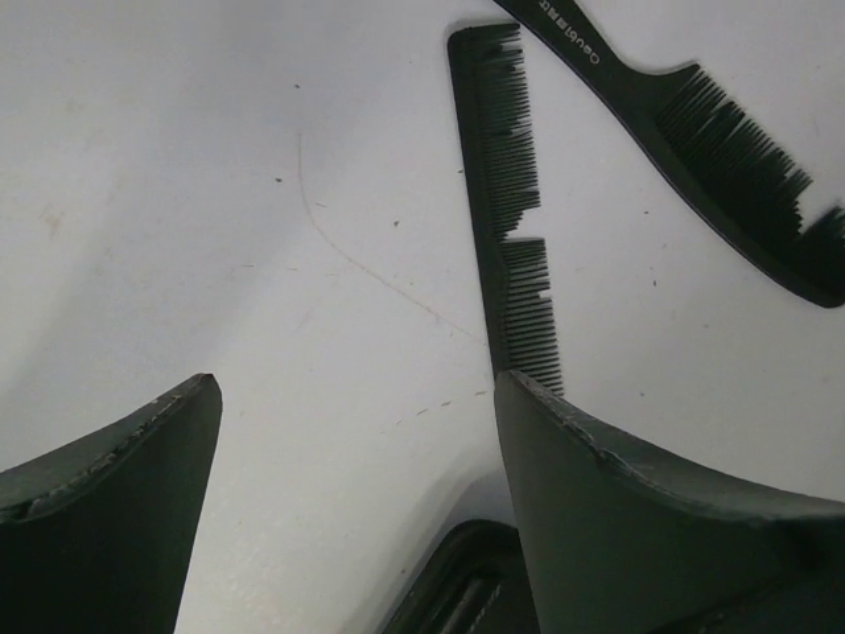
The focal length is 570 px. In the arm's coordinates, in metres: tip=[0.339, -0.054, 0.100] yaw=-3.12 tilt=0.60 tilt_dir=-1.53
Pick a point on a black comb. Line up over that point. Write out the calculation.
Black comb: pixel (736, 177)
Where the gripper would land: (360, 305)
Error right in the image ≈ 0.145 m
Error up in the image ≈ 0.051 m
Image right, in the arm's axes = (cos(yaw), sin(yaw)) = (cos(-3.12), sin(-3.12)) = (-1.000, -0.022)
Image up, in the arm's axes = (-sin(yaw), cos(yaw)) = (0.022, -1.000)
Move = error right · image right + error up · image up = 0.145 · (-1.000, -0.022) + 0.051 · (0.022, -1.000) = (-0.144, -0.054) m
New position = tip + move = (0.339, -0.054) + (-0.144, -0.054) = (0.195, -0.108) m
Length of the move = √((-0.144)² + (-0.054)²) = 0.154 m
Lined up already (within 0.02 m)? 0.154 ≥ 0.02, so no
